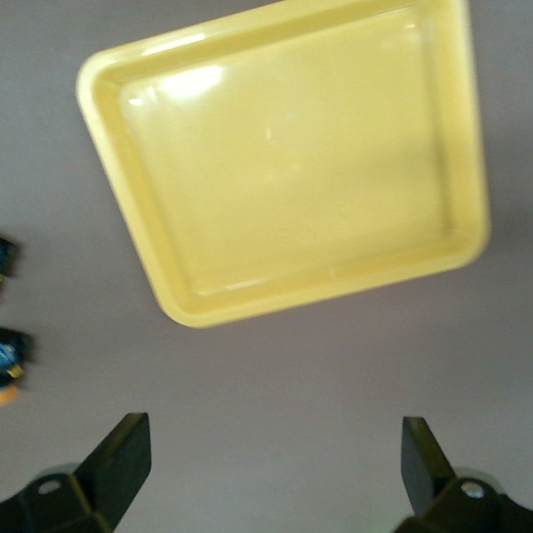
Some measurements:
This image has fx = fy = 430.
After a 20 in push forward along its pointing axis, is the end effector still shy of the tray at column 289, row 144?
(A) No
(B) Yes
(A)

